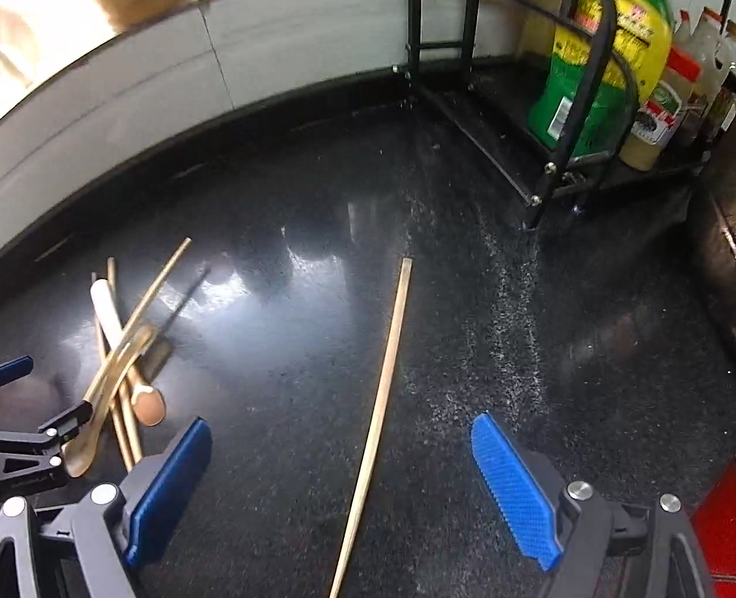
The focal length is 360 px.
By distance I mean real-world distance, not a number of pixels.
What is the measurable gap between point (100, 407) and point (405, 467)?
0.728 ft

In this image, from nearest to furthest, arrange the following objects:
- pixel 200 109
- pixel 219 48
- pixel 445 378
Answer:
pixel 445 378 < pixel 219 48 < pixel 200 109

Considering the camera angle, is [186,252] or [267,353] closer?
[267,353]

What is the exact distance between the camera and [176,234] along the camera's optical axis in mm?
290

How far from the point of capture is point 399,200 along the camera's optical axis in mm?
297

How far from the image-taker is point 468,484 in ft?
0.634

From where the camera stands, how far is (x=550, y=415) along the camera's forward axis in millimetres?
211

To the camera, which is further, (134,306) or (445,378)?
(134,306)

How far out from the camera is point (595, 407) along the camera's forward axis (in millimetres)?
211

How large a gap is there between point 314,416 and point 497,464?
0.145m

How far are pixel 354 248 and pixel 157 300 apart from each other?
0.548ft

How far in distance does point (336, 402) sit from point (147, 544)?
0.552ft

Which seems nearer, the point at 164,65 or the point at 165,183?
the point at 164,65

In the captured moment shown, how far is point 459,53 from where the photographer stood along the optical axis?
0.331 m

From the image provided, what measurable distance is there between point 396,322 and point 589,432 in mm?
162

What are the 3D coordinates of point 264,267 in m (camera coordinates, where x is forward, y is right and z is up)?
(0.268, -0.080, 0.025)

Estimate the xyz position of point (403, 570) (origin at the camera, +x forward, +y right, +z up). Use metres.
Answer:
(0.168, 0.024, -0.161)

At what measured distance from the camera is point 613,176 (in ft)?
0.920

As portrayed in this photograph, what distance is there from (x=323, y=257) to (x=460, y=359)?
12.6cm

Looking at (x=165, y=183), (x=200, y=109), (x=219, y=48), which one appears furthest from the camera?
(x=165, y=183)

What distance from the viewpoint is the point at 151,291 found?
24.6 cm

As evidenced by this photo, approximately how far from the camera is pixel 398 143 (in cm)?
33.5

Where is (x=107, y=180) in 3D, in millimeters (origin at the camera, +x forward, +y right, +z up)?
(286, -268, 130)
